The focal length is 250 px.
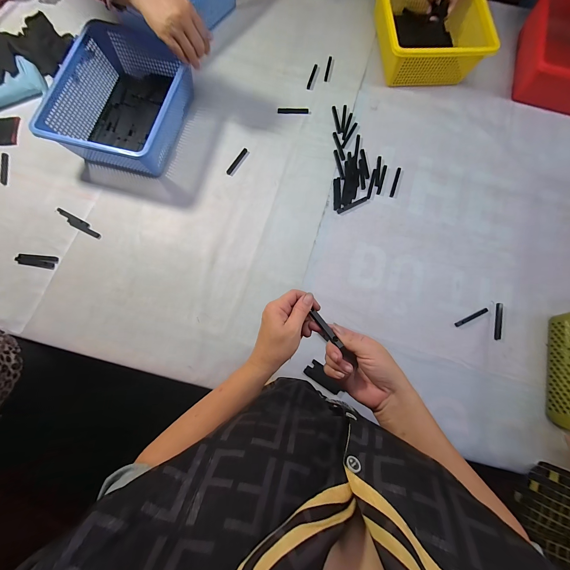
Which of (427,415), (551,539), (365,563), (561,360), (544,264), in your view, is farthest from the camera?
(544,264)

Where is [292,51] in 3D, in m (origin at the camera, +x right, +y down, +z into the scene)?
(0.019, -0.634, 0.689)

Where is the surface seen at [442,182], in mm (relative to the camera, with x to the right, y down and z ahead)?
(373, -242, 601)

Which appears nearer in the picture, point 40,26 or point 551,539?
point 551,539

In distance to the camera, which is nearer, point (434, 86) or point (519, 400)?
point (519, 400)

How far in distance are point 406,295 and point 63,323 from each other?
0.70 meters

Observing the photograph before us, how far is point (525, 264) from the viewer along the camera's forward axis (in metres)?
0.56

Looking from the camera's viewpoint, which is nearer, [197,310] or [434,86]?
[197,310]

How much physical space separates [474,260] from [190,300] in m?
0.62

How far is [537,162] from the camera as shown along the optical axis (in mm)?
625

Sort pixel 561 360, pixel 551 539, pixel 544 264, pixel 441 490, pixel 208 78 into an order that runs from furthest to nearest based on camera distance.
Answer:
pixel 208 78
pixel 544 264
pixel 561 360
pixel 551 539
pixel 441 490

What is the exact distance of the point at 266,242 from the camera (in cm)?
55.7

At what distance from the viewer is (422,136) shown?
2.071ft

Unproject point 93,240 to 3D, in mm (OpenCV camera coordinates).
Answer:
(-416, -97, 551)

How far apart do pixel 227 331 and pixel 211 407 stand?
21.0 cm

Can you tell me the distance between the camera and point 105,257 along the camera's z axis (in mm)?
540

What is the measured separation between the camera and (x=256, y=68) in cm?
67.0

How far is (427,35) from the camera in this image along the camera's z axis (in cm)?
71.9

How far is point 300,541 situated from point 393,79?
877 millimetres

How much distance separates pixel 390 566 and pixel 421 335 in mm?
424

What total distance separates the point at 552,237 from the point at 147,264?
889 mm

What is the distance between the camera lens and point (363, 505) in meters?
0.19

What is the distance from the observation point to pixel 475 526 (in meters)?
0.18
